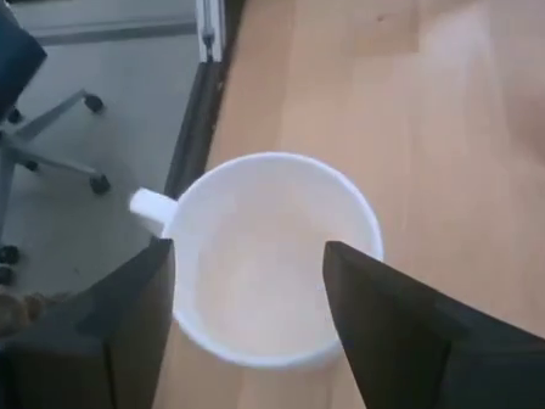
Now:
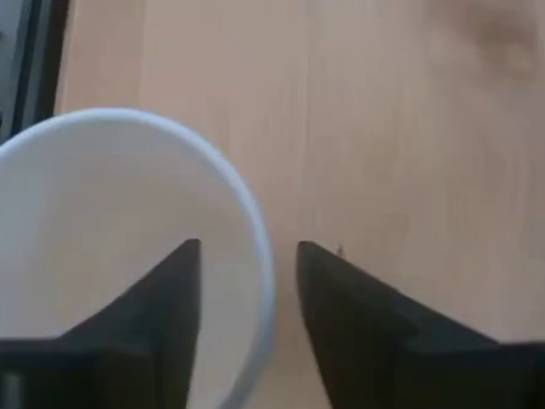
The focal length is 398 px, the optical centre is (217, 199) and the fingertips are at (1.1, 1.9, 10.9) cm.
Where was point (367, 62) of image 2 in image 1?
[460, 172]
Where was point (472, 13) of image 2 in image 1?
out of view
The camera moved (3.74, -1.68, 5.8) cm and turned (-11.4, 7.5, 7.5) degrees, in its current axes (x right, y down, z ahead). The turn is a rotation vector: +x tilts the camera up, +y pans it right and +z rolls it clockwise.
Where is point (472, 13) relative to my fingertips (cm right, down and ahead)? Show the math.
Match in image 1: out of view, so can't triangulate
Depth by eye ≈ 18.0 cm
Right of the camera ≈ 11.7 cm
Down from the camera ≈ -8.5 cm
Offset = (right, down, depth) - fingertips = (11.7, -8.5, 18.0) - (1.1, 1.9, 10.9) = (10.6, -10.4, 7.1) cm
Between the fingers? no
